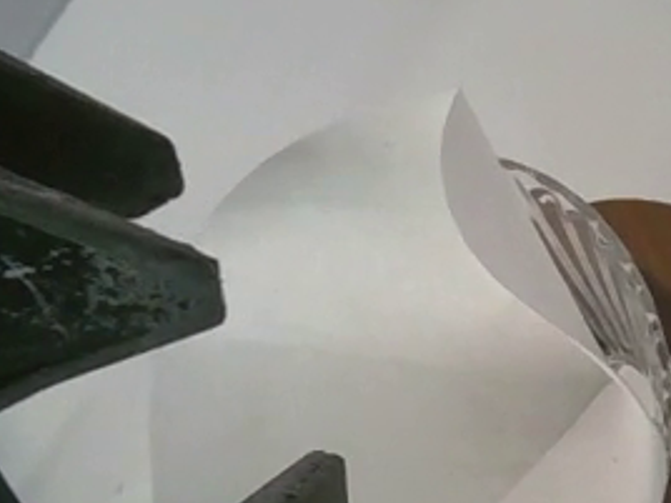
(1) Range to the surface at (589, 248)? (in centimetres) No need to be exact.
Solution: I'd say 18 cm.
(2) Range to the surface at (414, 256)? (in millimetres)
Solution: Its depth is about 171 mm.
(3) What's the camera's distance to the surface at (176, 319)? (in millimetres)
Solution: Close to 180 mm.
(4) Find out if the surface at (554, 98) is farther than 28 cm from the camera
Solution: yes
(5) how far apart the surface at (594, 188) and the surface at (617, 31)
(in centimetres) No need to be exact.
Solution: I'd say 7 cm.
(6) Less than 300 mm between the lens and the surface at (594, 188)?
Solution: no
